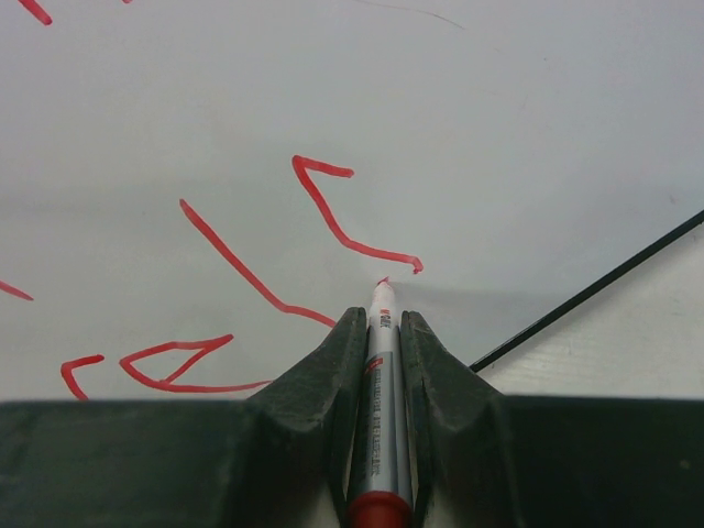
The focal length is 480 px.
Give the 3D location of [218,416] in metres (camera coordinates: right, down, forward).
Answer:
(-0.009, 0.011, 0.034)

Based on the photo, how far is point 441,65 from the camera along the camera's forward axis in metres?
0.154

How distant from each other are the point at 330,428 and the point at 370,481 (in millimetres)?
21

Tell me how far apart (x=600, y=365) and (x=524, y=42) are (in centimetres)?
15.4

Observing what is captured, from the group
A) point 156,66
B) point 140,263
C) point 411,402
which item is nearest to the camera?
point 411,402

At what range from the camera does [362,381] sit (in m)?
0.107

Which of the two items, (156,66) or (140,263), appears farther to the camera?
(140,263)

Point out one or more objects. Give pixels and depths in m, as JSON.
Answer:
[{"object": "whiteboard", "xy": [546, 132], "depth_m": 0.170}, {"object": "marker", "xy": [381, 374], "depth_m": 0.106}]

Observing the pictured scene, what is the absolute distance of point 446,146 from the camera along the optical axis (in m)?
0.167

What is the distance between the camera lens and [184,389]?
0.647 ft

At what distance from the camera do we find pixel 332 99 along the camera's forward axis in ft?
0.505

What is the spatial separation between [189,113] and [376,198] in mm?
67

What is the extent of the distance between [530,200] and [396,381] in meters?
0.111

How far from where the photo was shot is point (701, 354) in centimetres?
20.6

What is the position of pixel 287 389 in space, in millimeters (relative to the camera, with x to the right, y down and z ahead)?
(-11, 22, 85)

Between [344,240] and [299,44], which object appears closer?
[299,44]

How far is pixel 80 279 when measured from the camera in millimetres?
171

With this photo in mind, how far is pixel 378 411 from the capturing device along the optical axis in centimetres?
9.4
